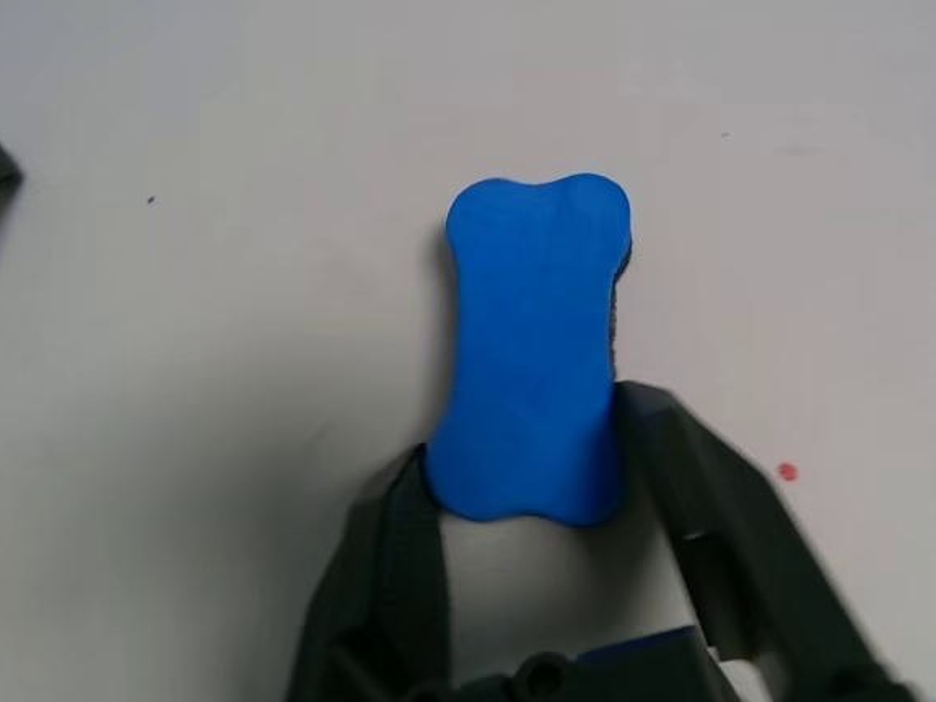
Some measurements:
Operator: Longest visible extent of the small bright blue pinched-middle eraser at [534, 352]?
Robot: Around 71 millimeters
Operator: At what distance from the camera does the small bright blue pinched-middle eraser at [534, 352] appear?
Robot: Around 133 millimeters
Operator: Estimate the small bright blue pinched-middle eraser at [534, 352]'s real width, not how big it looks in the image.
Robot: Around 32 millimeters
